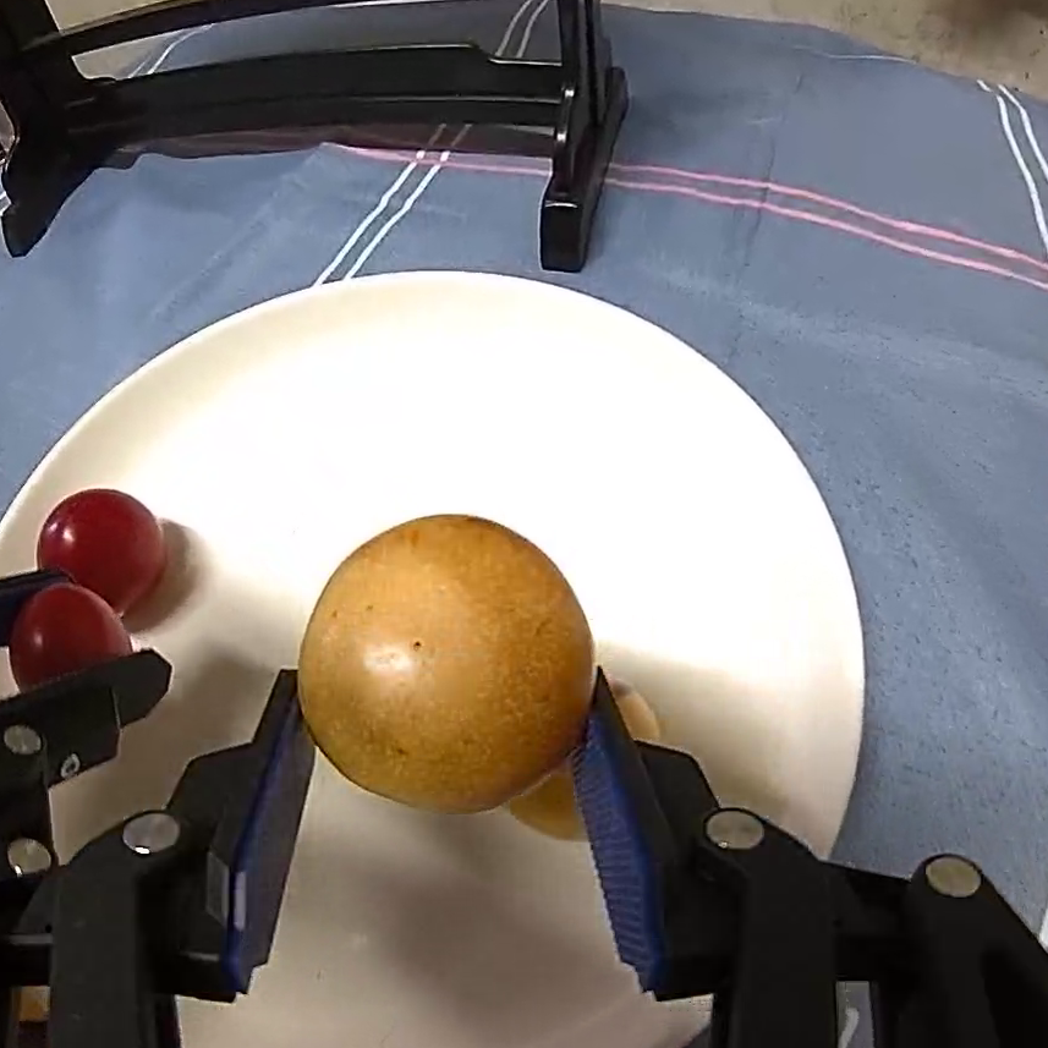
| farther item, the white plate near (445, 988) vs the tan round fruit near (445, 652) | the white plate |
